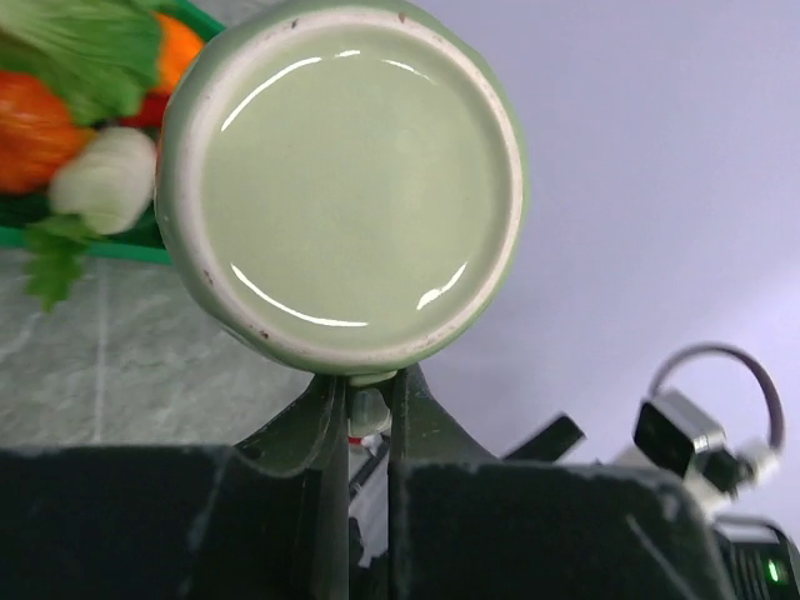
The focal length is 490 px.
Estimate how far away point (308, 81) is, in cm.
9.4
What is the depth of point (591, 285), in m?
0.688
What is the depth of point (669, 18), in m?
0.568
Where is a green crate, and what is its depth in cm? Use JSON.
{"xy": [140, 243], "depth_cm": 39.8}
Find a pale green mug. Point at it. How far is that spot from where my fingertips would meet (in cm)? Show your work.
Where the fingertips would meet: at (378, 361), depth ≈ 14.9 cm
Pale green mug: at (343, 188), depth ≈ 9.9 cm
Ahead = object depth - fingertip depth = 9.9 - 14.9 = -5.0 cm
Right of the fingertips ≈ -0.5 cm
Down from the fingertips ≈ -4.1 cm
Total distance = √(ahead² + right² + down²) = √((-5.0)² + (-0.5)² + (-4.1)²) = 6.5 cm
